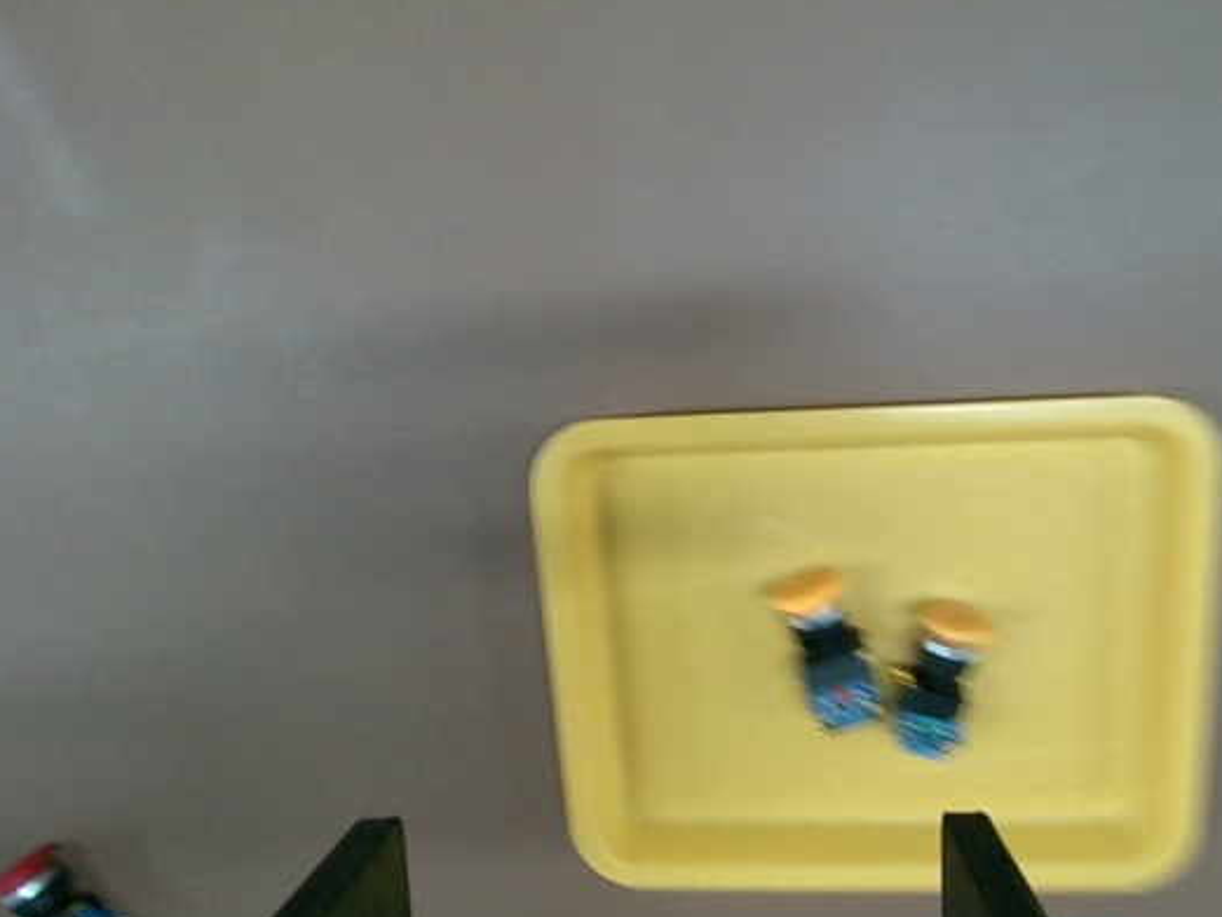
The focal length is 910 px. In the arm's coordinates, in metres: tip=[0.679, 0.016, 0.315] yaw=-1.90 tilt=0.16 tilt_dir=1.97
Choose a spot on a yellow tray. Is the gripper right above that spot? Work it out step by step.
Yellow tray: pixel (1061, 514)
Spot straight below the gripper: (782, 479)
Gap right in the picture ≈ 0.142 m
Gap up in the picture ≈ -0.018 m
Picture right, in the arm's axes = (cos(yaw), sin(yaw)) = (cos(-1.90), sin(-1.90)) = (-0.323, -0.946)
Picture up, in the arm's axes = (-sin(yaw), cos(yaw)) = (0.946, -0.323)
Move = gap right × picture right + gap up × picture up = 0.142 × (-0.323, -0.946) + (-0.018) × (0.946, -0.323) = (-0.063, -0.129) m
Target = tip + move = (0.679, 0.016) + (-0.063, -0.129) = (0.616, -0.113) m
Distance to move = √((-0.063)² + (-0.129)²) = 0.144 m
Lined up (within 0.02 m)? 0.144 ≥ 0.02, so no
